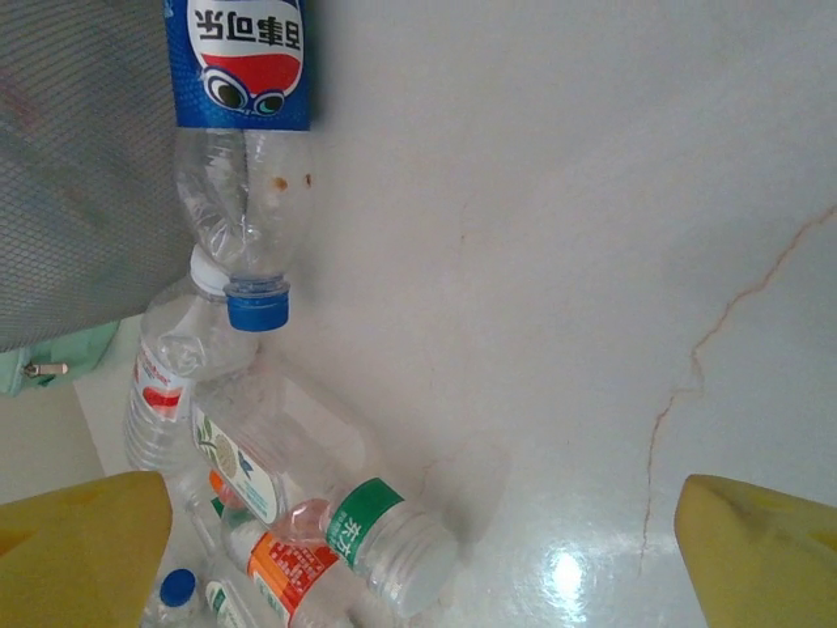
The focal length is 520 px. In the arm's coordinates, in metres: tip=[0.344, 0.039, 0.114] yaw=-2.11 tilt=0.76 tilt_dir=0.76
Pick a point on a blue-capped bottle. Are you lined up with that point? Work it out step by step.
Blue-capped bottle: pixel (237, 51)
Going straight down, the gripper lands at: (632, 355)
Error right in the picture ≈ -0.146 m
Error up in the picture ≈ 0.100 m
Picture right, in the arm's axes = (cos(yaw), sin(yaw)) = (cos(-2.11), sin(-2.11)) = (-0.513, -0.858)
Picture up, in the arm's axes = (-sin(yaw), cos(yaw)) = (0.858, -0.513)
Move = error right × picture right + error up × picture up = -0.146 × (-0.513, -0.858) + 0.100 × (0.858, -0.513) = (0.161, 0.074) m
Goal = tip + move = (0.344, 0.039) + (0.161, 0.074) = (0.505, 0.113) m
Length of the move = √(0.161² + 0.074²) = 0.177 m
Lined up (within 0.02 m)? 0.177 ≥ 0.02, so no
